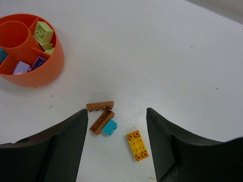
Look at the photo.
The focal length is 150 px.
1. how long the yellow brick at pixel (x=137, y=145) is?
62 mm
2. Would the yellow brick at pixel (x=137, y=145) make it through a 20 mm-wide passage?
Nope
